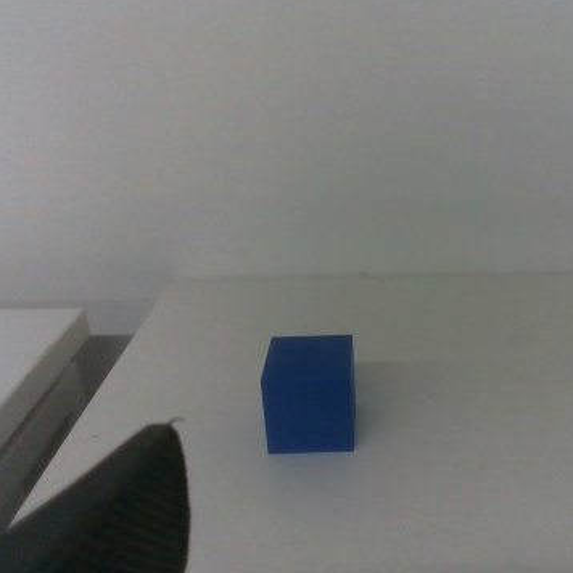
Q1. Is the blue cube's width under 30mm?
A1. No

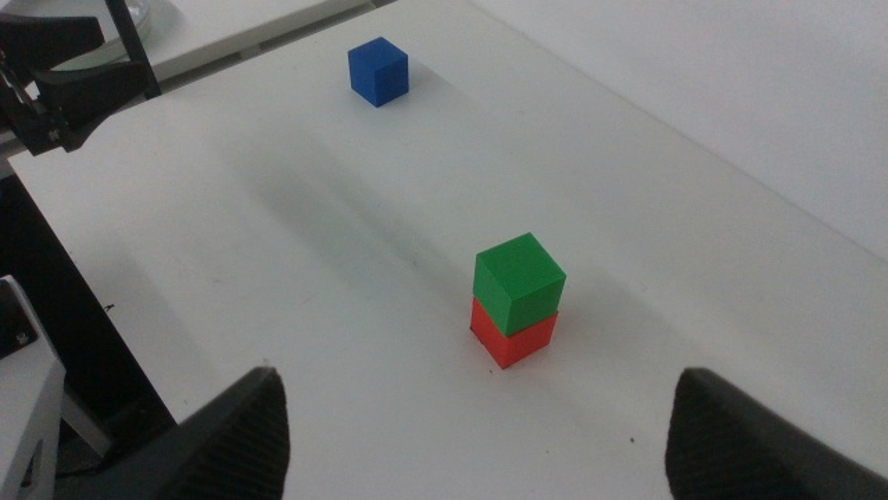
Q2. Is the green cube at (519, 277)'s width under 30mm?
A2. No

